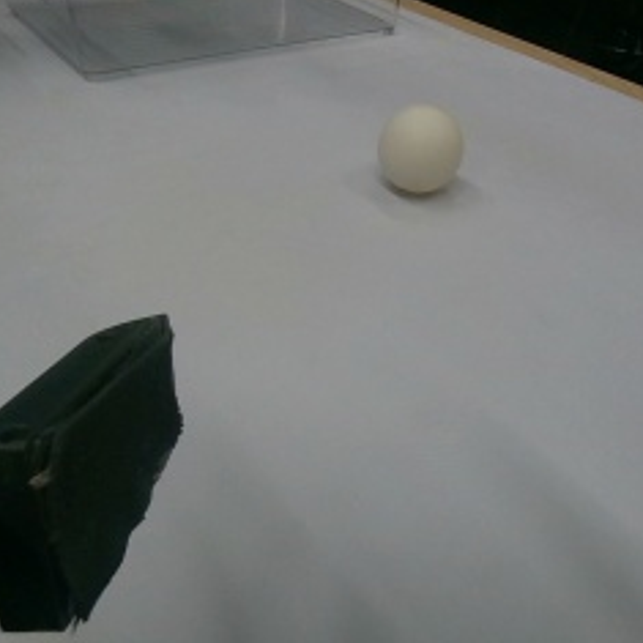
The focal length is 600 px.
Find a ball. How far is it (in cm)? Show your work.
Position in the image: (420, 149)
Endpoints: (421, 105), (421, 195)
Span in pixels = 195 - 105 = 90 px
True span ~ 4.0 cm
Depth = focal length * true span / span in pixels = 600 * 4.0 / 90 = 26.7 cm
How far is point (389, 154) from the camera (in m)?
0.267
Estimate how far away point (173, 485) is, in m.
0.157
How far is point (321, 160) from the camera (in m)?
0.302
